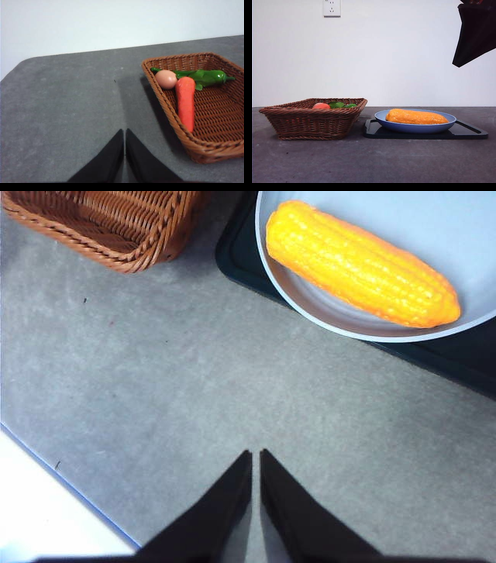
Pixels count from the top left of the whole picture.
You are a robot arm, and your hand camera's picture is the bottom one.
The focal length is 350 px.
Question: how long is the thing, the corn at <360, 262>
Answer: roughly 134 mm

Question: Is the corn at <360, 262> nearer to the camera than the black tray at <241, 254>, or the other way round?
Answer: the corn

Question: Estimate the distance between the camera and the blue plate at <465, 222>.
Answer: roughly 234 mm

